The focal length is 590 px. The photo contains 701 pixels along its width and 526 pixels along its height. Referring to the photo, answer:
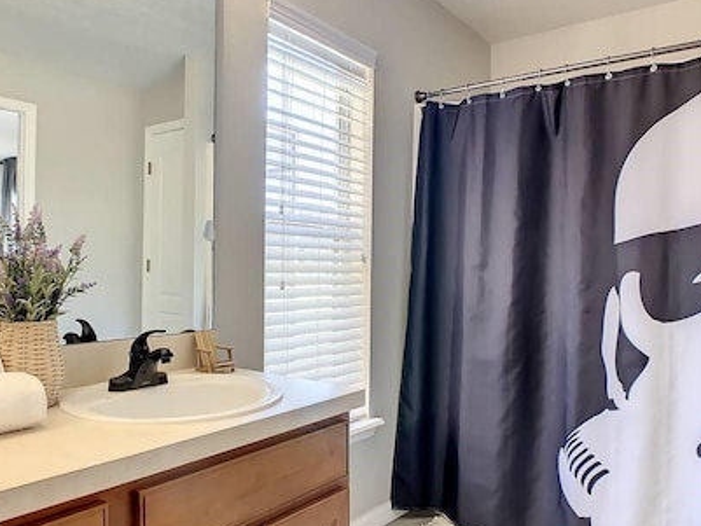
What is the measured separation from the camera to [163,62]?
5.43 feet

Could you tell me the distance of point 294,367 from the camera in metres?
2.16

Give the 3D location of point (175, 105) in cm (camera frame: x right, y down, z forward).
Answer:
(-51, -45, 168)

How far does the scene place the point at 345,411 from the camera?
1389 millimetres

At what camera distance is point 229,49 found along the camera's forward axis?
1.83m

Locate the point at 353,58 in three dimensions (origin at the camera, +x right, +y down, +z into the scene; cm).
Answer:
(1, -81, 236)

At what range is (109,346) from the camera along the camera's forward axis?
1490mm

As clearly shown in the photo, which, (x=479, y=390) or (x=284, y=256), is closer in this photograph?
(x=284, y=256)

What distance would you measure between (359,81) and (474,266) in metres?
0.91

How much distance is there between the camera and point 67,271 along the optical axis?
1.29m

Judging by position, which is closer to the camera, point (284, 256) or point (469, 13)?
point (284, 256)

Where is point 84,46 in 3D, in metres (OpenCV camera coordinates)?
(-0.69, -0.56, 1.49)

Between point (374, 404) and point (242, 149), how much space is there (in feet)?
4.15

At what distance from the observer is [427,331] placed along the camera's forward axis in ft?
8.75

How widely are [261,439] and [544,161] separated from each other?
1809 mm

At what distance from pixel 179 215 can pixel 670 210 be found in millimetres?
1719

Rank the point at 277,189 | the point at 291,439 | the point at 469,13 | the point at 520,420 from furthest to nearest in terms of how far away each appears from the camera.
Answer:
the point at 469,13
the point at 520,420
the point at 277,189
the point at 291,439

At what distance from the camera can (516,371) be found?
247 cm

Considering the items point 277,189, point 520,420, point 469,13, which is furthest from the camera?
point 469,13

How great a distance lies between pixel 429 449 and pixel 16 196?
79.5 inches

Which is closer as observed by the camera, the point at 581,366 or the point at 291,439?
the point at 291,439

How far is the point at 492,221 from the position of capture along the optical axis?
2.54 meters

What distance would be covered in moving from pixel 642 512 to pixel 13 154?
2356mm
